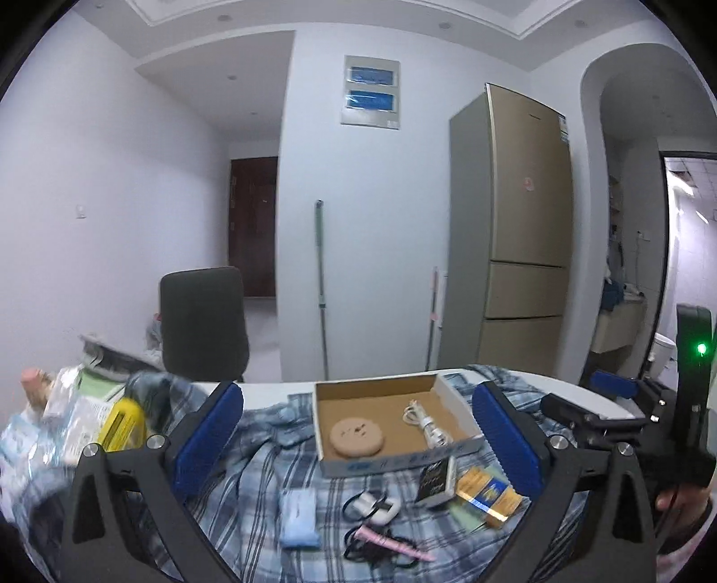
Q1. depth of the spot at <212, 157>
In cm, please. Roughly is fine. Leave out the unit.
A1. 289

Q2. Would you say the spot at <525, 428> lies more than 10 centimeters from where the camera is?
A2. No

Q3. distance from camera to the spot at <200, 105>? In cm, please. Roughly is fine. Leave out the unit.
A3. 199

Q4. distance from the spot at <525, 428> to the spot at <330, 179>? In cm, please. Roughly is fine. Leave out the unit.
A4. 147

